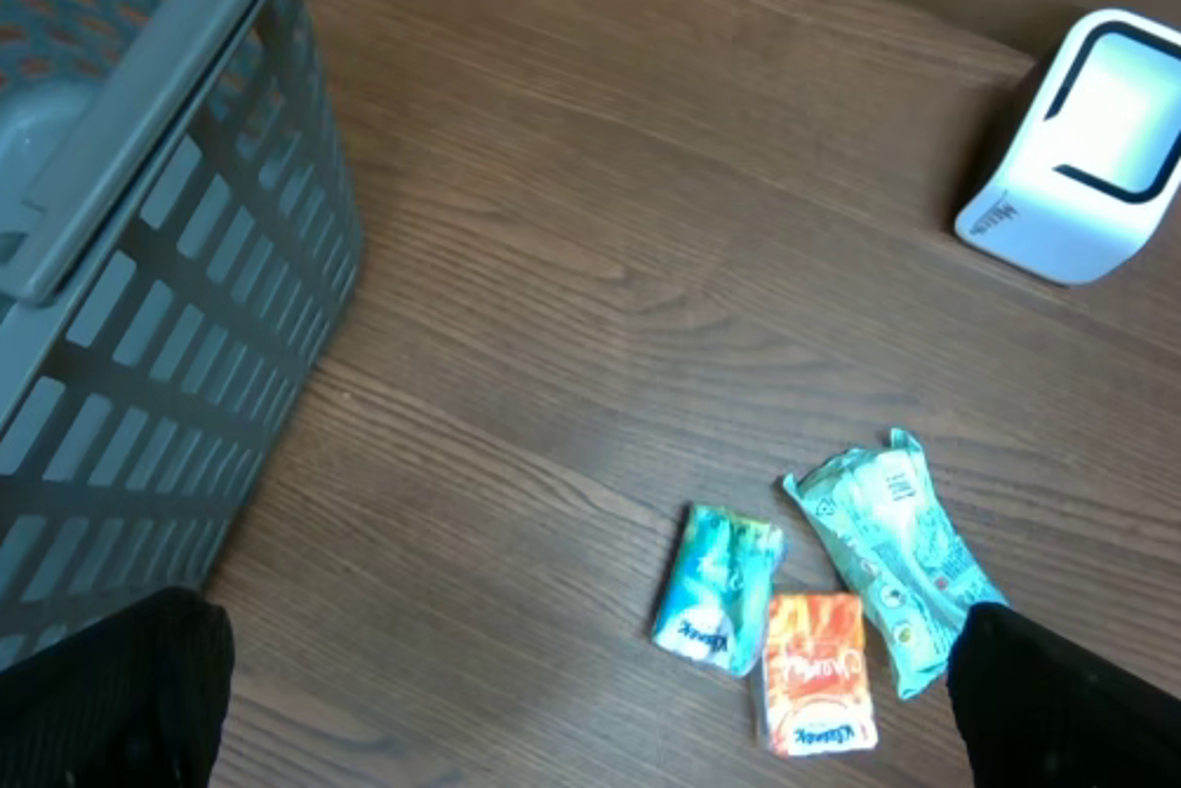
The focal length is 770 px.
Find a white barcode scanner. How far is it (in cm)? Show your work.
Pixel: (1069, 203)
Opposite edges: (1023, 112), (1177, 189)
Span in the image = √((1177 − 1023)² + (189 − 112)²) = 172 px
True span ≈ 9.0 cm
Distance from the camera = focal length × true span ÷ span in the image = 770 × 9.0 ÷ 172 = 40.3 cm
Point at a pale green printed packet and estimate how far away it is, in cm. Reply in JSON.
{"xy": [866, 497], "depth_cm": 40.6}
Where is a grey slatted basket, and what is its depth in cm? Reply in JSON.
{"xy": [97, 231], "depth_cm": 16.2}
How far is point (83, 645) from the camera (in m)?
0.074
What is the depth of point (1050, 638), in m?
0.081
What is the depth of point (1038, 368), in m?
0.452
